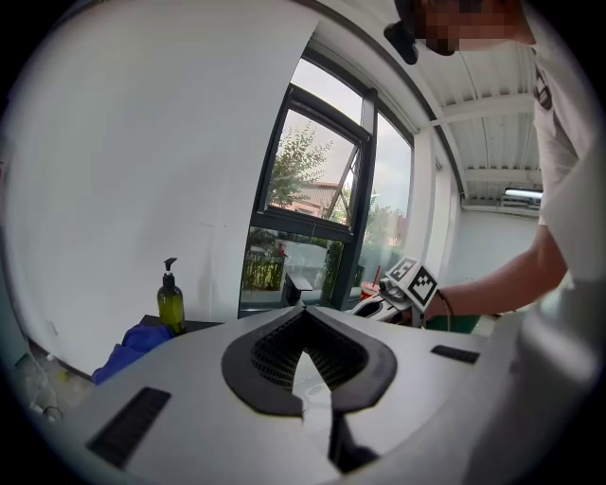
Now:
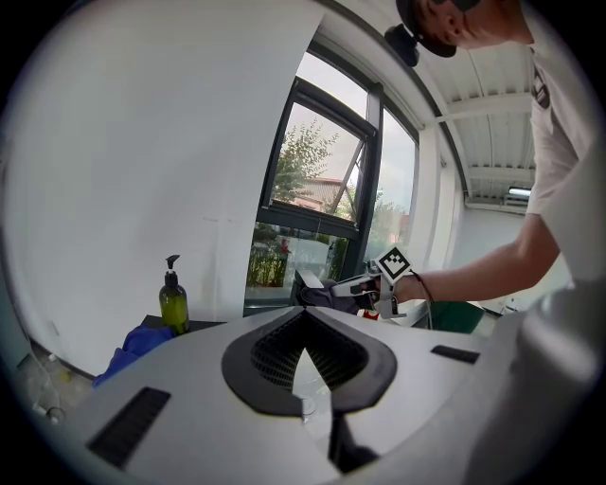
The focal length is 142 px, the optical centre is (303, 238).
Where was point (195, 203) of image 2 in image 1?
[192, 208]
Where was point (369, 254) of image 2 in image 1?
[365, 257]
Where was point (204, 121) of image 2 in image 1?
[200, 130]
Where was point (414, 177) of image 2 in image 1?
[410, 180]
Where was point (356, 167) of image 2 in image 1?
[351, 172]
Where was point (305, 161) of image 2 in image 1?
[301, 166]
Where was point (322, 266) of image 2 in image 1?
[319, 270]
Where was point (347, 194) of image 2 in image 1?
[342, 198]
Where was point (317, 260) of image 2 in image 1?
[314, 264]
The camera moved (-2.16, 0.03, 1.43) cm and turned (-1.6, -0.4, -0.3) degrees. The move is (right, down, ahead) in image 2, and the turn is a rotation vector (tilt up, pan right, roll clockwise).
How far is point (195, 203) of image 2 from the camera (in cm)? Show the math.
Same point in image 1: (192, 208)
Lens distortion: too large to triangulate
Estimated depth ≈ 33.8 cm
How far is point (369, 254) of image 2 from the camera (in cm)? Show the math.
Same point in image 1: (365, 257)
Lens distortion: small
With the camera's turn undone = (365, 257) rotated by (1.6, 0.4, 0.3) degrees = (366, 253)
Parallax in x = 366 - 369 = -3 px, too small to triangulate
Estimated depth ≈ 128.9 cm
